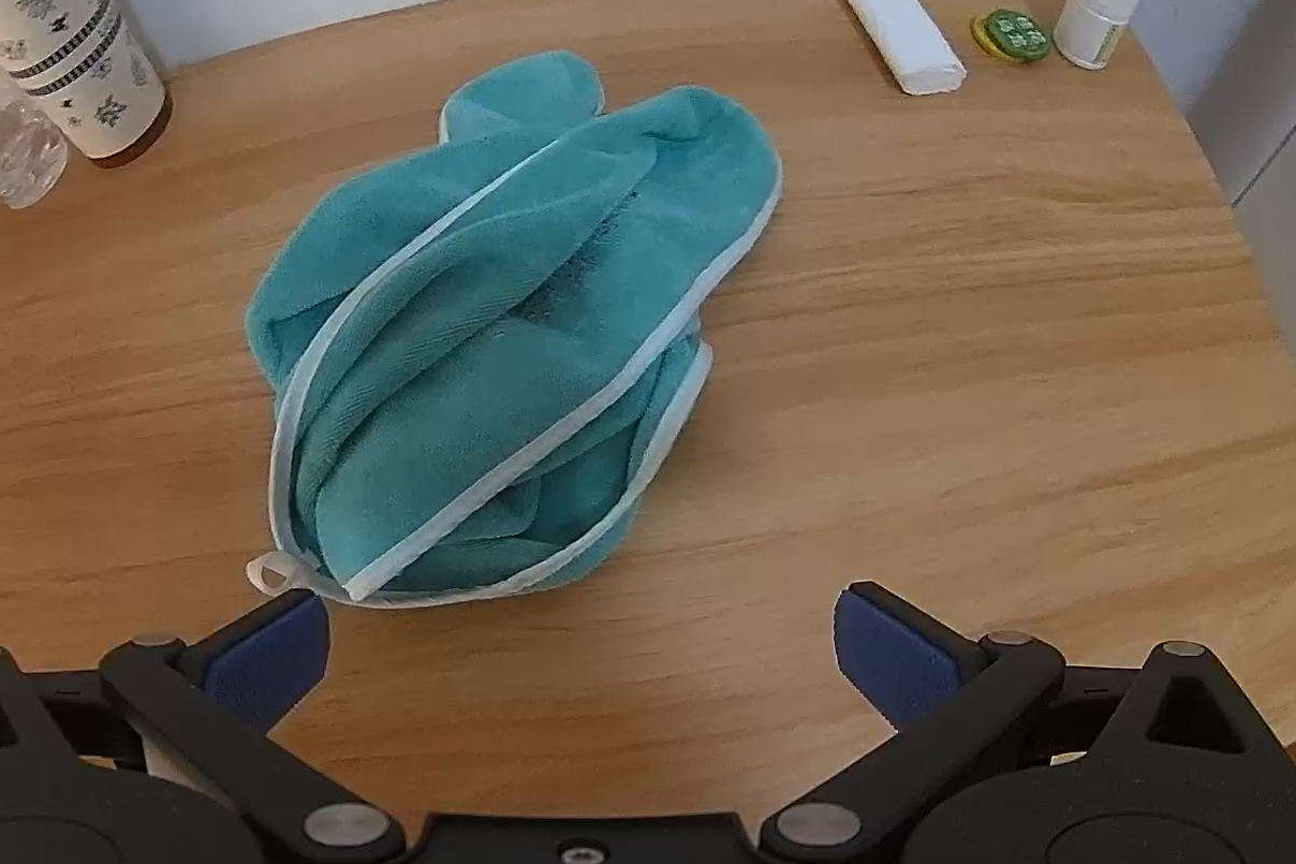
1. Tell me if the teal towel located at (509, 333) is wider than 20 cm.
No.
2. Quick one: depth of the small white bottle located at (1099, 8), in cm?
34.0 cm.
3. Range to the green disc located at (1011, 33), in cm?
37.8 cm.
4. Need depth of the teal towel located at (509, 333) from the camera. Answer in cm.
27.8 cm.
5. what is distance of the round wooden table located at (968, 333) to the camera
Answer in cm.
32.9 cm.
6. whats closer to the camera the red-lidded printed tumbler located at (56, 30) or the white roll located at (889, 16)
The red-lidded printed tumbler.
